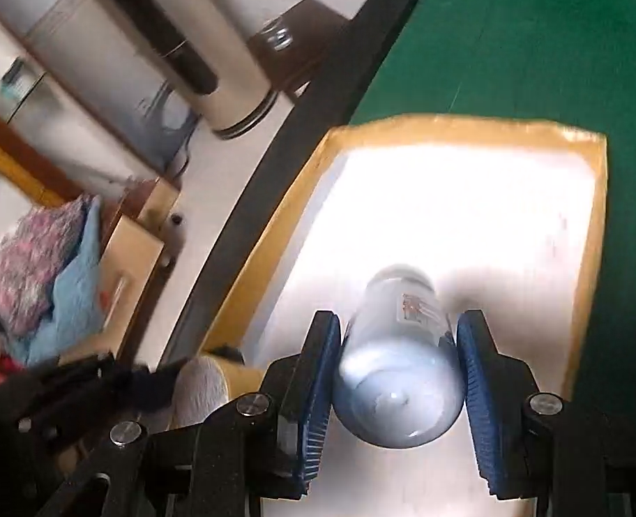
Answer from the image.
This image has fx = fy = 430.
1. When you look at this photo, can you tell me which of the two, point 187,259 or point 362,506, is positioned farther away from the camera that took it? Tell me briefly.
Point 187,259 is further.
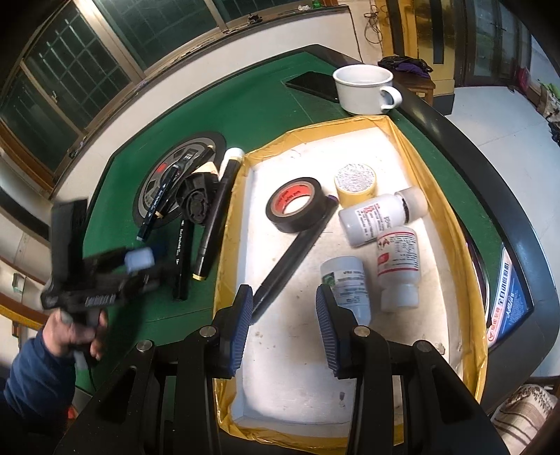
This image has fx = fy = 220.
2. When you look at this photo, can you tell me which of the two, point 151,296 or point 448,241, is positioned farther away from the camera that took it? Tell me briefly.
Point 151,296 is further.
